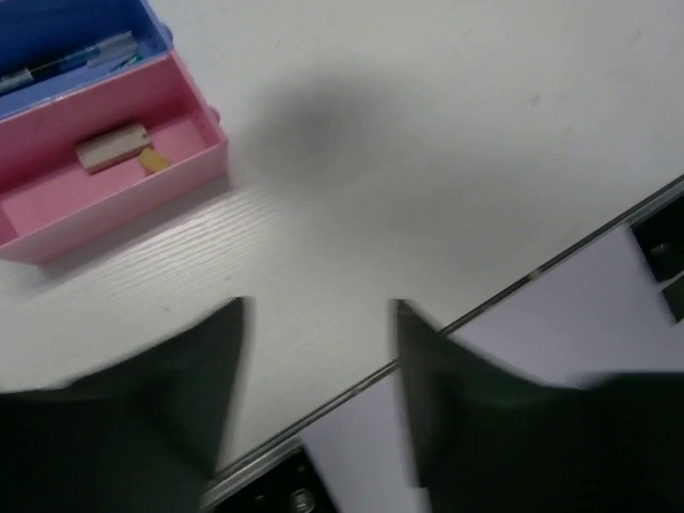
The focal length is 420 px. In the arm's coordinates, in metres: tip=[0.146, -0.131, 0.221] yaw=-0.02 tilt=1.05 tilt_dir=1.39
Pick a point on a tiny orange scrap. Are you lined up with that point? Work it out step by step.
Tiny orange scrap: pixel (156, 160)
Going straight down, the gripper lands at: (262, 315)
Error right in the image ≈ -0.091 m
Error up in the image ≈ 0.125 m
Image right, in the arm's axes = (cos(yaw), sin(yaw)) = (cos(-0.02), sin(-0.02)) = (1.000, -0.020)
Image up, in the arm's axes = (-sin(yaw), cos(yaw)) = (0.020, 1.000)
Move = error right * image right + error up * image up = -0.091 * (1.000, -0.020) + 0.125 * (0.020, 1.000) = (-0.088, 0.127) m
Target = tip + move = (0.146, -0.131) + (-0.088, 0.127) = (0.058, -0.004) m
Distance to move = sqrt((-0.088)^2 + 0.127^2) = 0.155 m
Lined up (within 0.02 m)? 0.155 >= 0.02, so no
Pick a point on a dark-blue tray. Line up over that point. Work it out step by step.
Dark-blue tray: pixel (160, 40)
Going straight down, the gripper lands at: (262, 315)
Error right in the image ≈ -0.083 m
Error up in the image ≈ 0.192 m
Image right, in the arm's axes = (cos(yaw), sin(yaw)) = (cos(-0.02), sin(-0.02)) = (1.000, -0.020)
Image up, in the arm's axes = (-sin(yaw), cos(yaw)) = (0.020, 1.000)
Move = error right * image right + error up * image up = -0.083 * (1.000, -0.020) + 0.192 * (0.020, 1.000) = (-0.079, 0.194) m
Target = tip + move = (0.146, -0.131) + (-0.079, 0.194) = (0.067, 0.063) m
Distance to move = sqrt((-0.079)^2 + 0.194^2) = 0.209 m
Lined up before the move (within 0.02 m)? 0.209 >= 0.02, so no
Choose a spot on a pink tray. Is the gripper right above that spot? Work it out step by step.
Pink tray: pixel (119, 219)
Going straight down, the gripper lands at: (262, 315)
Error right in the image ≈ -0.113 m
Error up in the image ≈ 0.073 m
Image right, in the arm's axes = (cos(yaw), sin(yaw)) = (cos(-0.02), sin(-0.02)) = (1.000, -0.020)
Image up, in the arm's axes = (-sin(yaw), cos(yaw)) = (0.020, 1.000)
Move = error right * image right + error up * image up = -0.113 * (1.000, -0.020) + 0.073 * (0.020, 1.000) = (-0.112, 0.075) m
Target = tip + move = (0.146, -0.131) + (-0.112, 0.075) = (0.034, -0.056) m
Distance to move = sqrt((-0.112)^2 + 0.075^2) = 0.135 m
Lined up (within 0.02 m)? 0.135 >= 0.02, so no
